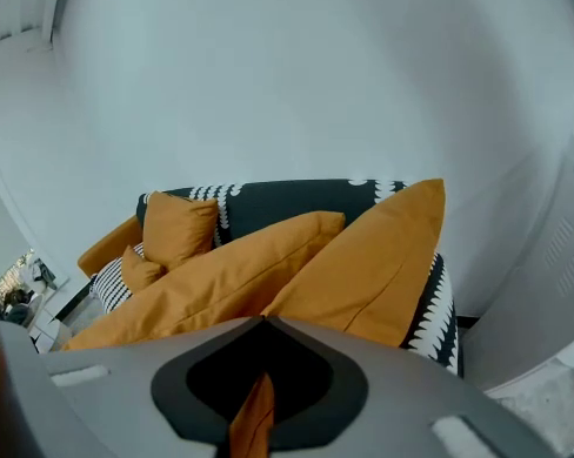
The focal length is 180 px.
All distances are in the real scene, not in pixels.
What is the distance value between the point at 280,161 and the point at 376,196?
28.2 centimetres

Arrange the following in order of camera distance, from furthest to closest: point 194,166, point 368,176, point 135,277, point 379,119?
1. point 194,166
2. point 135,277
3. point 368,176
4. point 379,119

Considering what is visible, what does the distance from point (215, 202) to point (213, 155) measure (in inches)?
7.17

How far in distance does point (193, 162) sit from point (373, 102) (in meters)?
0.667

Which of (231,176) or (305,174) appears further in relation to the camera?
(231,176)

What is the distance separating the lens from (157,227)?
62.4cm

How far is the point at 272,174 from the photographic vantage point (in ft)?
1.775

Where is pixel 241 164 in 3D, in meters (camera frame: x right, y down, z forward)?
(-0.151, -0.218, 0.566)

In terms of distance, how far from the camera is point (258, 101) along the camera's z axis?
414 millimetres

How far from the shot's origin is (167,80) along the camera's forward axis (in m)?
0.453

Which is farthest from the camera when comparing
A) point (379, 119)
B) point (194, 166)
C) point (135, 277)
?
point (194, 166)

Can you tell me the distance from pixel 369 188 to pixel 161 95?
0.821 meters

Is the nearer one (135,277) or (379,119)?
(379,119)

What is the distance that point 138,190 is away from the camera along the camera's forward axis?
40.93 inches

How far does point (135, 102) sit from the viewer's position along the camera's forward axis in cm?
56.8

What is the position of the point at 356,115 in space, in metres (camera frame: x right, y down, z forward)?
(0.160, -0.253, 0.349)

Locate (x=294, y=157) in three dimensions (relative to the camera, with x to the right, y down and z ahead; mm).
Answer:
(23, -200, 478)

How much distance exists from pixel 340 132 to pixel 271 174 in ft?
0.800

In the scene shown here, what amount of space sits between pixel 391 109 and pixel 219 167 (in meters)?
0.561

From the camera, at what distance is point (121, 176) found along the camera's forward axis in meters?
1.052

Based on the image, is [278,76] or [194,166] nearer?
[278,76]

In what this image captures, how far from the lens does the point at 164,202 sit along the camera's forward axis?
2.193 ft

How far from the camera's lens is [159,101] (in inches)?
20.63
